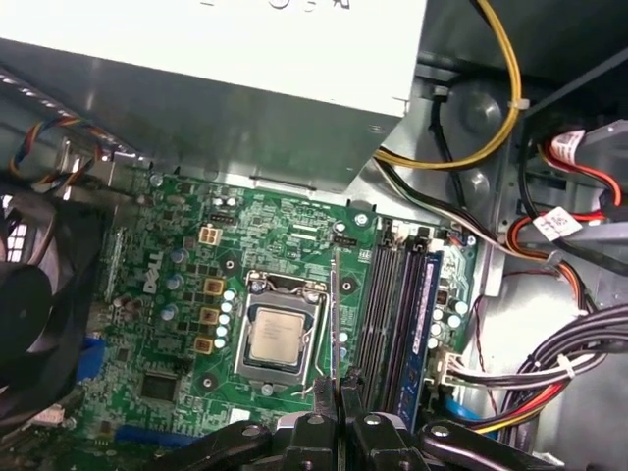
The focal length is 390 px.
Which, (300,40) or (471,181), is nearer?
(300,40)

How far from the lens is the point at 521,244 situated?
233mm

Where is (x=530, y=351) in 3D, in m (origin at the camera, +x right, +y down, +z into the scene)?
(0.152, 0.078, 0.270)

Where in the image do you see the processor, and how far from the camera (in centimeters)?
(276, 340), 23.9 centimeters

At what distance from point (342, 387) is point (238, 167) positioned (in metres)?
0.147

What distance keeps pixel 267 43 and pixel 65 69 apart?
0.066 meters

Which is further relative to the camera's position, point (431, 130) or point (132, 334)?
point (431, 130)

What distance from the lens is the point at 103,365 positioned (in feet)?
0.788

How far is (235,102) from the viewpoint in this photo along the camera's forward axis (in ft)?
0.400

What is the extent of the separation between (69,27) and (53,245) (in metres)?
0.107

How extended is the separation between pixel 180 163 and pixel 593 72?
9.42 inches

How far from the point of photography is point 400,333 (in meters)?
0.242

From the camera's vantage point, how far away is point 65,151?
0.199 metres

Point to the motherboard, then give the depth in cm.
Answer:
(177, 295), 24.4 cm

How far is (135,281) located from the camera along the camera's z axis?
24.3cm

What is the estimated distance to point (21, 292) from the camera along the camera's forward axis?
142 mm

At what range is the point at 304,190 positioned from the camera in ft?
0.838

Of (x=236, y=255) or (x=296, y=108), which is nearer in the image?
(x=296, y=108)

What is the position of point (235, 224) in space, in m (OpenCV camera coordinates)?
(-0.048, -0.010, 0.246)
